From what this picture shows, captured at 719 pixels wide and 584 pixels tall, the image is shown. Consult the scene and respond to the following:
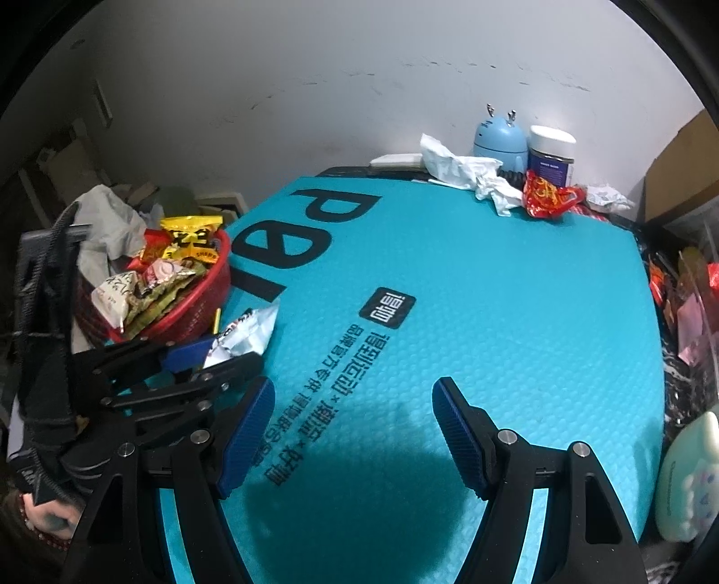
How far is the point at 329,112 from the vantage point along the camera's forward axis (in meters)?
0.457

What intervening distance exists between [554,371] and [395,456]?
0.414 feet

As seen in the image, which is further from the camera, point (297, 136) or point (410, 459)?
point (297, 136)

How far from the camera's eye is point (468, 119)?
0.337 m

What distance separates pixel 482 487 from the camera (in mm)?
60

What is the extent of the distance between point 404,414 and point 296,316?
13.1 cm

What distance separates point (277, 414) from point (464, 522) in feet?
0.479

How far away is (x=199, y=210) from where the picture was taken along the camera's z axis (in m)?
1.022

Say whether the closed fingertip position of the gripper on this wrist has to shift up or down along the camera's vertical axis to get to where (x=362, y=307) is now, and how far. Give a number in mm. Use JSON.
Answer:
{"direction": "up", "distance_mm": 37}

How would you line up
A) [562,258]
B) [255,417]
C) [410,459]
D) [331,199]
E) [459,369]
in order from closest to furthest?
[255,417], [410,459], [459,369], [562,258], [331,199]

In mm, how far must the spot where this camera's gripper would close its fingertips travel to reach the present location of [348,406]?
60

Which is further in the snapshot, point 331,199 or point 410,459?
point 331,199

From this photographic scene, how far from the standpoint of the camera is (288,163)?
620 millimetres

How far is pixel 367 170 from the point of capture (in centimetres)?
46.4

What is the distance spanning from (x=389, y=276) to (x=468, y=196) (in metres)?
0.178

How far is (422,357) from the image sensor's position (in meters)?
0.193

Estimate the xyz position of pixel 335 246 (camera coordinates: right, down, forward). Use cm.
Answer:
(-2.0, -6.9, 31.0)

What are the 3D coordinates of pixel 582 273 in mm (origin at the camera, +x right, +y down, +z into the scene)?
(223, -33, 200)

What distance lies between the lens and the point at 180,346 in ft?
0.533

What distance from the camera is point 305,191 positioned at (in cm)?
43.7

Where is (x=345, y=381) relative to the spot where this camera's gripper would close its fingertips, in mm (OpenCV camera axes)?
(-7, 17, 65)

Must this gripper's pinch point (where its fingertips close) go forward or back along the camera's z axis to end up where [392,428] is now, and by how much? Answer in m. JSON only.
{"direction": "forward", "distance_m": 0.034}

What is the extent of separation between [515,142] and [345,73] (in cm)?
32.5

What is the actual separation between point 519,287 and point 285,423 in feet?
0.724

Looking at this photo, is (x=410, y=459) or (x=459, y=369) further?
(x=459, y=369)

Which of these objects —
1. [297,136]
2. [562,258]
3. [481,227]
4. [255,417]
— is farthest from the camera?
[297,136]

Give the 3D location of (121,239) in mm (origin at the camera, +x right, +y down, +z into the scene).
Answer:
(-578, -169, 493)
